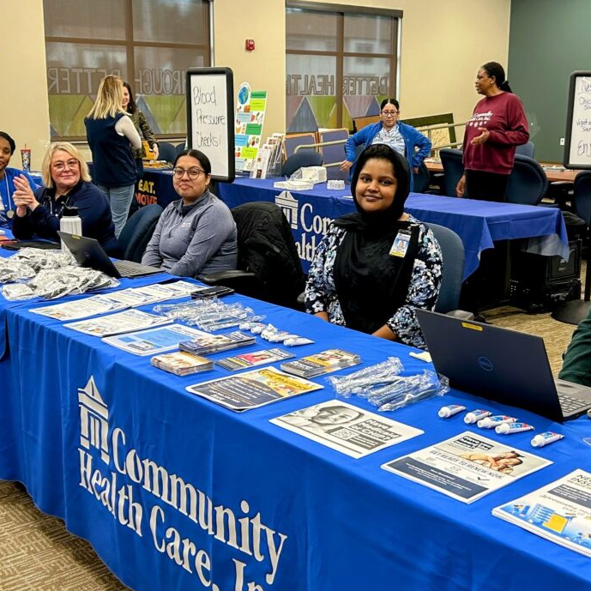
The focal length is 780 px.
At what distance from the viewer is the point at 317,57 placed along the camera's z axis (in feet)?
33.4

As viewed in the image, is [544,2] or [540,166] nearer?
[540,166]

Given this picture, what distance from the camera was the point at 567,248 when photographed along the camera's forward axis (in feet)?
16.0

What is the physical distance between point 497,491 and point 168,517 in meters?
0.89

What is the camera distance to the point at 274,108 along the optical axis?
972 centimetres

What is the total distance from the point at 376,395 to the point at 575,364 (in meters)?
0.64

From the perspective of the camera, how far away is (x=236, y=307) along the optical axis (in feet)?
8.42

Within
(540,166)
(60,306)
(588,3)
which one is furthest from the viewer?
(588,3)

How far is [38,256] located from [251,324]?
127 cm

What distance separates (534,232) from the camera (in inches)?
186

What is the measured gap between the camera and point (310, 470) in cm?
148

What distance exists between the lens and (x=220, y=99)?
354 centimetres

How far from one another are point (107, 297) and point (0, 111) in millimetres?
5631

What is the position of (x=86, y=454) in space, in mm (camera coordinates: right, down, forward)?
(-585, 443, 2217)

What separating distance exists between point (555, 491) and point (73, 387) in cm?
137

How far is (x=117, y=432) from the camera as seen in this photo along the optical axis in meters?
2.04

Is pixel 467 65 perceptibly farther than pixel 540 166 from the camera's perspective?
Yes

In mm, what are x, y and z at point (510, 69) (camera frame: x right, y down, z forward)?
(3469, -3635, 12474)

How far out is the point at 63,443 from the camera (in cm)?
230

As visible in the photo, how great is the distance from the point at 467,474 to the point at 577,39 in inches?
456

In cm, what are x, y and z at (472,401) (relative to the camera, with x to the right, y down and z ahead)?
(39, 23, 174)

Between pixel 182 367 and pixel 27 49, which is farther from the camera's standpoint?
pixel 27 49

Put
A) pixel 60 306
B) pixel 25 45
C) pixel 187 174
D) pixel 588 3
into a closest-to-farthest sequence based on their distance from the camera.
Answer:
pixel 60 306
pixel 187 174
pixel 25 45
pixel 588 3
